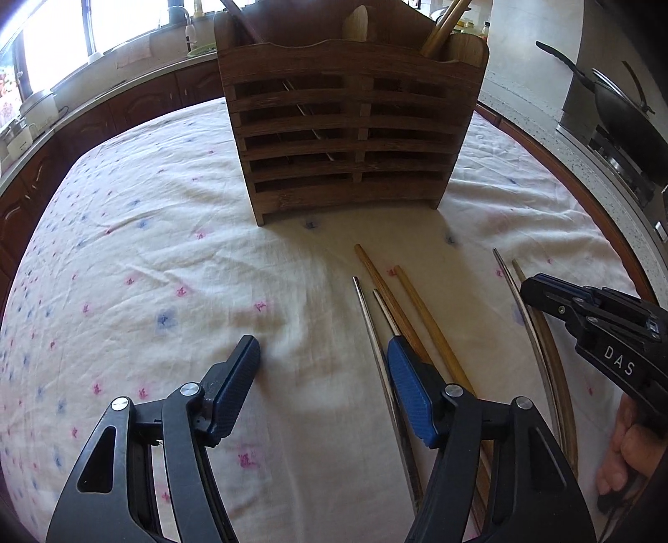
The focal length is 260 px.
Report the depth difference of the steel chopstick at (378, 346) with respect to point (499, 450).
73 millimeters
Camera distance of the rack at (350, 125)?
123 millimeters
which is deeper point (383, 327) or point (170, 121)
Point (170, 121)
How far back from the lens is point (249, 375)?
99 millimeters
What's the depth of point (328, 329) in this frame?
128 millimeters
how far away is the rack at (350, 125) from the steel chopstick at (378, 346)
117 millimeters
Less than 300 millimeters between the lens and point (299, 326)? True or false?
True
